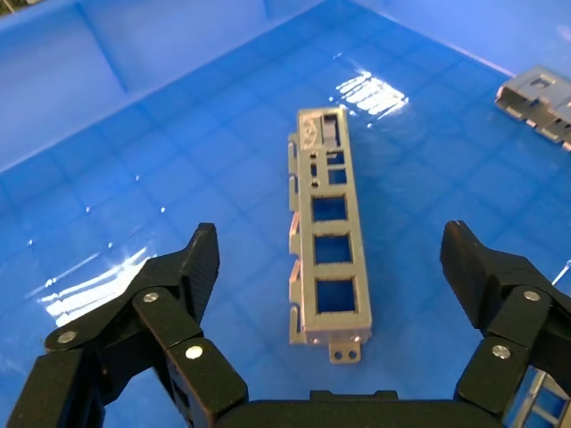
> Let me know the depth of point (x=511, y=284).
11.4 centimetres
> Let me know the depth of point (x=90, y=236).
21.0 centimetres
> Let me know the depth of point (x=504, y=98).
22.5 centimetres
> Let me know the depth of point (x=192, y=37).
27.2 centimetres
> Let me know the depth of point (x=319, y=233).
17.1 centimetres
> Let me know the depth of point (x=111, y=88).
25.7 centimetres
